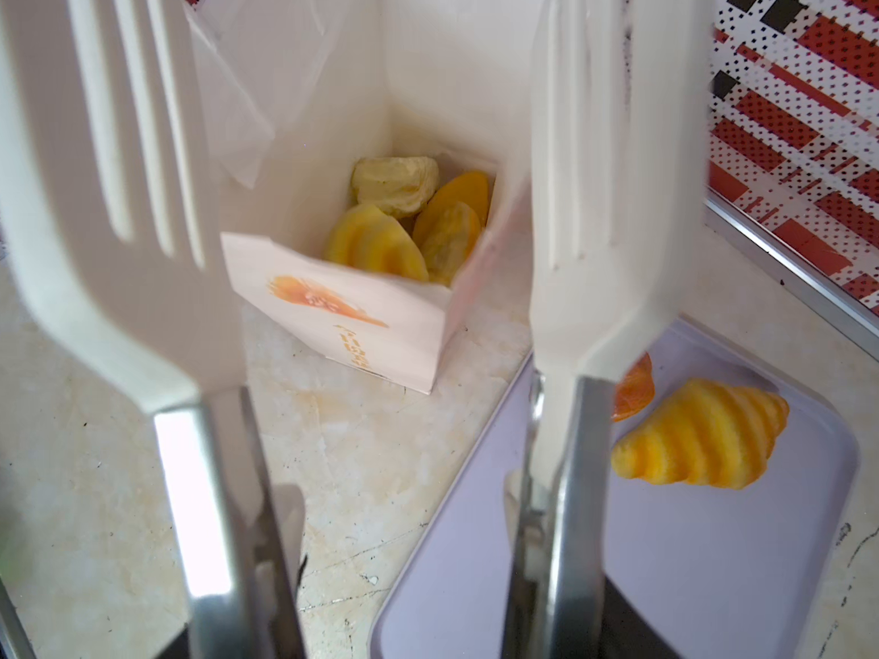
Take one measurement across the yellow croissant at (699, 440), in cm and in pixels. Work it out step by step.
Physical span ≈ 8.0 cm
Edge pixels: (692, 485), (709, 380)
Span in pixels = √((709 − 692)² + (485 − 380)²) = 106 px
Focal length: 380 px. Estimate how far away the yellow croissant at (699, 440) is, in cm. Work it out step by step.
Depth = focal length × physical span / span in pixels = 380 × 8.0 / 106 = 28.7 cm
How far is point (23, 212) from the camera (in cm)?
4.0
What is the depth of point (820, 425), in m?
0.333
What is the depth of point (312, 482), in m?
0.344
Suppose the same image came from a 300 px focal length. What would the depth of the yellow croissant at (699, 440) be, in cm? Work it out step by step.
Depth = focal length × physical span / span in pixels = 300 × 8.0 / 106 = 22.6 cm
